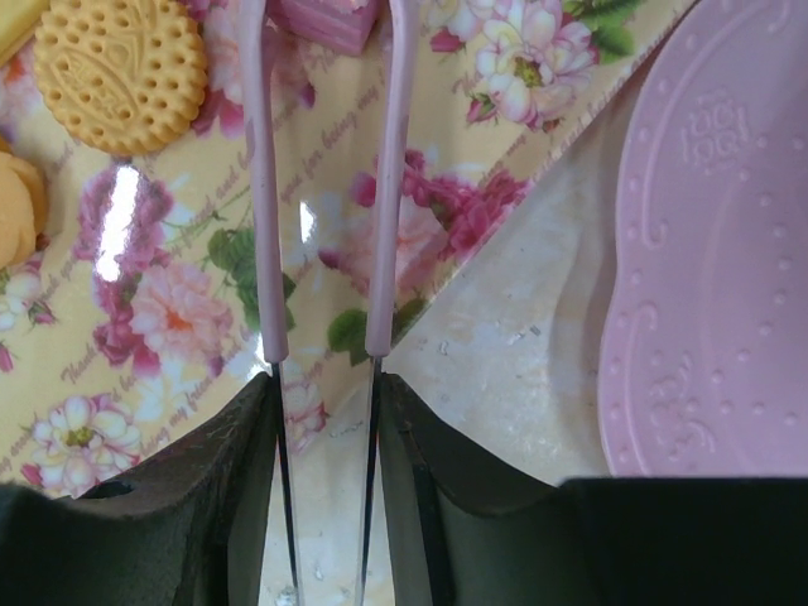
Which vertical rule-of-thirds line is the orange round biscuit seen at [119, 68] nearer to: right or left?
A) left
B) right
A
Which half of the picture (left or right) would you mask so that the part of the floral-print rectangular tray seen at [27, 375] disappears?
A) left
B) right
A
Is the floral-print rectangular tray seen at [27, 375] closer to the image's left edge than to its right edge?
A) yes
B) no
A
